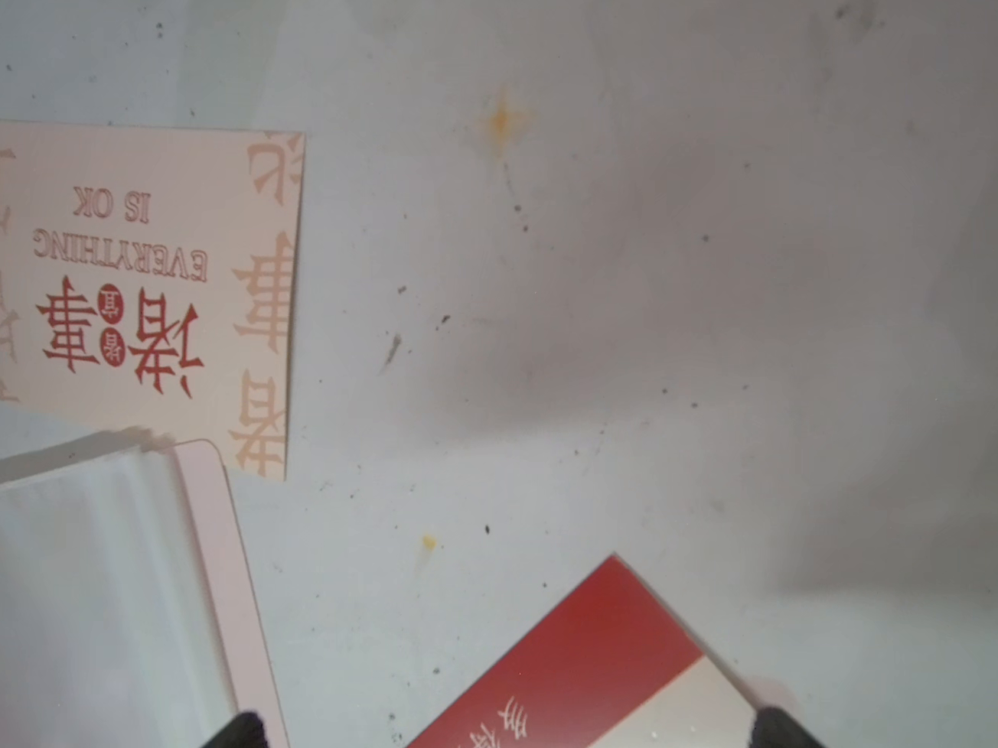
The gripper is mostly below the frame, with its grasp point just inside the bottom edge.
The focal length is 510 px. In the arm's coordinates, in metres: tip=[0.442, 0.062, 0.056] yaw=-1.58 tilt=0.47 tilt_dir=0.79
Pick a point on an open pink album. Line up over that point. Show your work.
Open pink album: at (214, 564)
Where the gripper would land: (569, 613)
Gap right in the picture ≈ -0.125 m
Gap up in the picture ≈ -0.002 m
Picture right, in the arm's axes = (cos(yaw), sin(yaw)) = (cos(-1.58), sin(-1.58)) = (-0.009, -1.000)
Picture up, in the arm's axes = (-sin(yaw), cos(yaw)) = (1.000, -0.009)
Move = gap right × picture right + gap up × picture up = -0.125 × (-0.009, -1.000) + (-0.002) × (1.000, -0.009) = (-0.001, 0.125) m
Goal = tip + move = (0.442, 0.062) + (-0.001, 0.125) = (0.441, 0.187) m
Distance to move = √((-0.001)² + 0.125²) = 0.125 m
Lined up before moving (within 0.02 m)? 0.125 ≥ 0.02, so no
